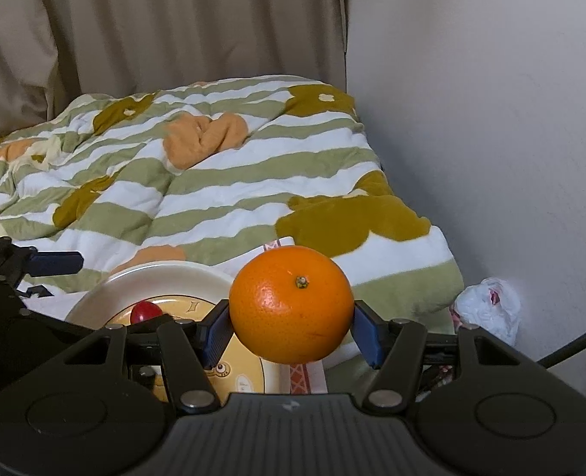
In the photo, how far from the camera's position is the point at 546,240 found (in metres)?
0.414

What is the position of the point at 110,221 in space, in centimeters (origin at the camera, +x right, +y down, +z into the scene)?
(-35.0, -3.1, 54.4)

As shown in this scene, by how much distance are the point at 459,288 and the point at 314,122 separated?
1.852ft

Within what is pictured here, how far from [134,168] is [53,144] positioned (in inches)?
19.03

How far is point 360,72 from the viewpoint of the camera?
0.981 meters

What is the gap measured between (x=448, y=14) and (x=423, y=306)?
0.576 metres

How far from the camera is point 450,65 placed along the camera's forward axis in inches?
21.45

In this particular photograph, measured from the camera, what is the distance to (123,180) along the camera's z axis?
61.5 cm

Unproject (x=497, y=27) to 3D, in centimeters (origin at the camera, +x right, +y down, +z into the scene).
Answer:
(35.5, -36.3, 37.9)

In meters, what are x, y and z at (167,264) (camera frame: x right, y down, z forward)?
(-0.107, 0.023, 0.259)

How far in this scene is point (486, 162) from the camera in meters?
0.536

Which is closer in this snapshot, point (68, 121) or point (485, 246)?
point (485, 246)

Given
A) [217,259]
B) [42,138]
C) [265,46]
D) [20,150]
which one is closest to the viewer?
[217,259]

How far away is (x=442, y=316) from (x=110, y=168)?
81.2cm

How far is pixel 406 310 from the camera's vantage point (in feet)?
1.315

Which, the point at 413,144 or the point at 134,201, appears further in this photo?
the point at 413,144

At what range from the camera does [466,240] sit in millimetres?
659

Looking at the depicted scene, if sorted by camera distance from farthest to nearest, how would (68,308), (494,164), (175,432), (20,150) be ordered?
(20,150), (494,164), (68,308), (175,432)

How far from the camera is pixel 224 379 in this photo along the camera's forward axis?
0.223 meters

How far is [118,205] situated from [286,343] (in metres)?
0.578

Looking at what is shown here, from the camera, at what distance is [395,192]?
0.966m

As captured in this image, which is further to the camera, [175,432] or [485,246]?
[485,246]

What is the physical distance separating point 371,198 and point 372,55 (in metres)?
0.653
